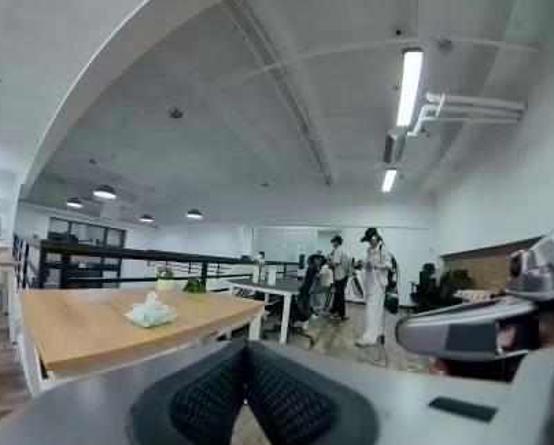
what depth is the pack at pixel 154,316 at
Round it.
60 cm
depth of pixel 409,208
Round it.
548 cm
Does pixel 69,306 appear closer to the camera than pixel 103,121 in this picture?
yes
Estimate depth: pixel 276,92. Round it.
296 cm
Assess if pixel 280,128 is at a larger distance from the camera than pixel 141,88.
yes
What distance separates pixel 302,242 from the camera? Round it.
609 cm
